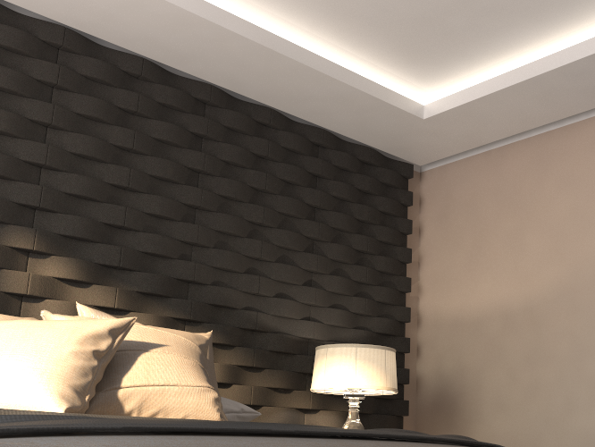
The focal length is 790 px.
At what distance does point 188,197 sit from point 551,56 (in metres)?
2.02

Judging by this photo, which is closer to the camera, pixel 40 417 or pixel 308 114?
pixel 40 417

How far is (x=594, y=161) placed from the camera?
436cm

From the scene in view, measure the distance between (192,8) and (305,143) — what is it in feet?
4.13

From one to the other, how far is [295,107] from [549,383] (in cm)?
216

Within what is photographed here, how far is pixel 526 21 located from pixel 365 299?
192 centimetres

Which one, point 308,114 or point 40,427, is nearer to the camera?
point 40,427

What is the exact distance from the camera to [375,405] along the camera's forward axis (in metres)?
4.77

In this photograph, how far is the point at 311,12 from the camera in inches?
157

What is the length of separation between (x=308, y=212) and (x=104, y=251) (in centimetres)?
131

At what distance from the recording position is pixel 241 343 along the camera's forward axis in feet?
14.0

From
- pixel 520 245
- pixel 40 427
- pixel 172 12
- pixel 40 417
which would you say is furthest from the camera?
pixel 520 245

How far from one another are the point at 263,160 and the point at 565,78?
1.75 metres

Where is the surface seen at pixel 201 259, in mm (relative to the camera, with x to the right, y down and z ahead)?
(-493, 191, 4213)

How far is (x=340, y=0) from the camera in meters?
3.85

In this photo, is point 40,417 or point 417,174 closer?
point 40,417

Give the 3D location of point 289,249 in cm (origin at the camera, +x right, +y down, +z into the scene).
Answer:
(-4, 15, 460)

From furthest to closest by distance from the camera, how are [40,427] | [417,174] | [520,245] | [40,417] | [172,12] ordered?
[417,174]
[520,245]
[172,12]
[40,417]
[40,427]

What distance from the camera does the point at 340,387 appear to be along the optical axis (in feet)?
12.9

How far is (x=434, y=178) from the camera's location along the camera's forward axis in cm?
539

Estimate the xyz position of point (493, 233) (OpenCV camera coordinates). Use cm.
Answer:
(123, 6, 485)

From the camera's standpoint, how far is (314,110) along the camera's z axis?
15.3ft

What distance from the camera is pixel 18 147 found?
3732mm
